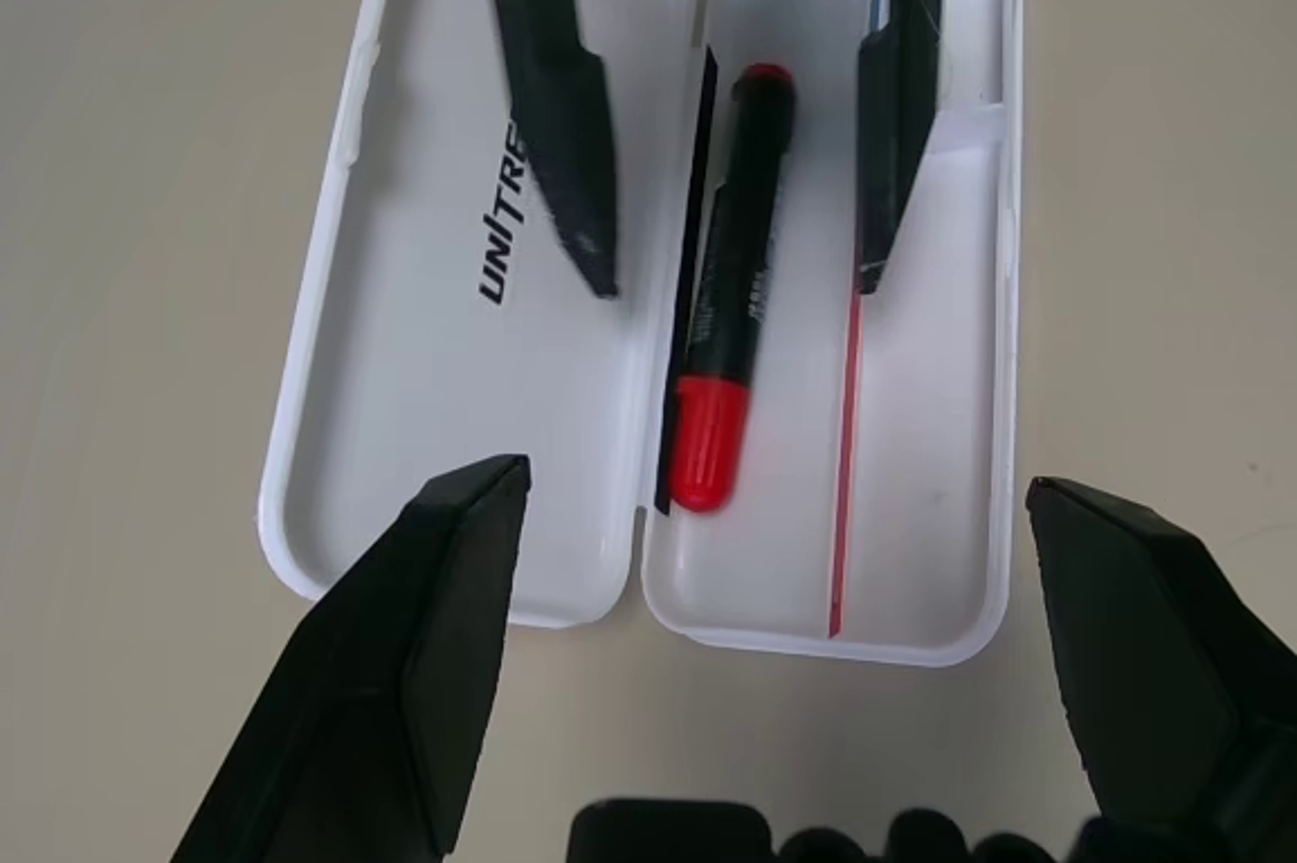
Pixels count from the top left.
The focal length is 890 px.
[INFO] the marker measured width: 0.018 meters
[INFO] the marker overall length: 0.124 meters
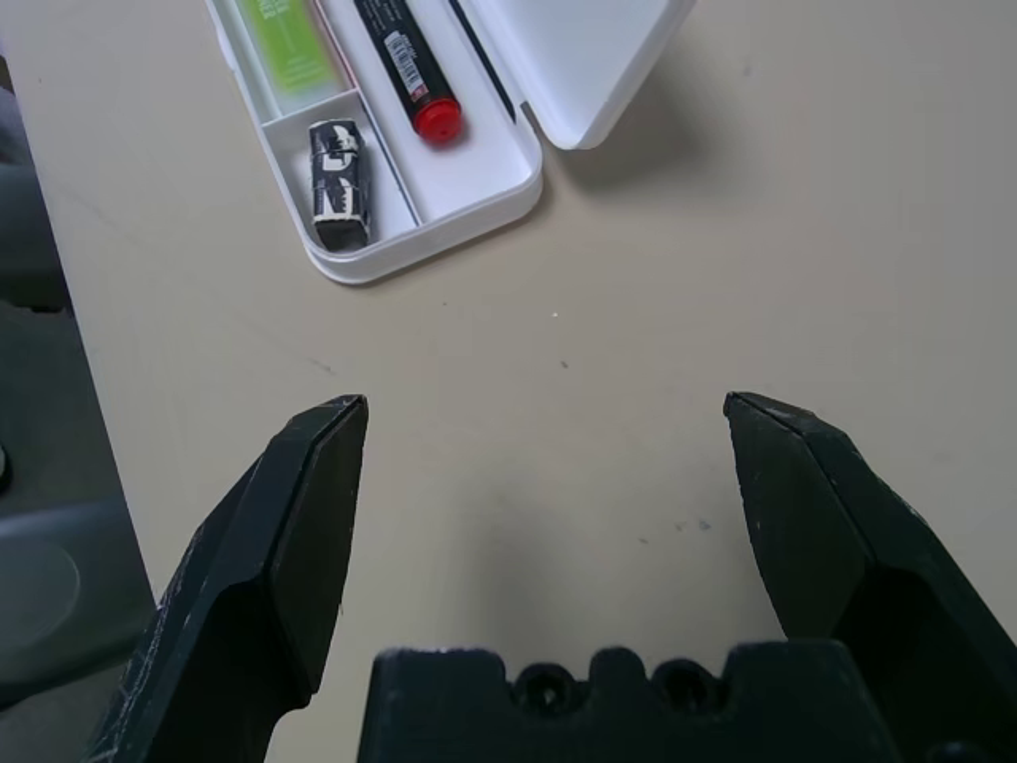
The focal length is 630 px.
[INFO] the tiny black-and-silver clip measured width: 0.017 meters
[INFO] the tiny black-and-silver clip overall length: 0.046 meters
